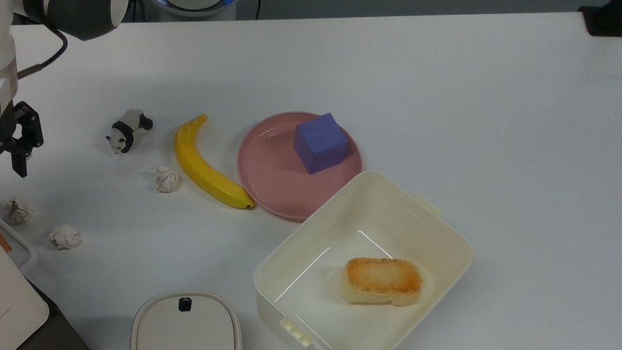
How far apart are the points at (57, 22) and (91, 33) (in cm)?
3.4
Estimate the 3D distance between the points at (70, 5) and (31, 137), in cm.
22.3
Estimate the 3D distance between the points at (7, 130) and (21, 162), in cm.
10.8
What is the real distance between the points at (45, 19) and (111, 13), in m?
0.070
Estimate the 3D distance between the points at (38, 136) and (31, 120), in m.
0.035
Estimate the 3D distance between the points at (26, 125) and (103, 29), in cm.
18.3
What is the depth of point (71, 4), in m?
0.580
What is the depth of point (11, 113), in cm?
66.1
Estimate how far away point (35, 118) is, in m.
0.728
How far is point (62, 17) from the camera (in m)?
0.594
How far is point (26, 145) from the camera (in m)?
0.761
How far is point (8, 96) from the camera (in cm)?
62.0
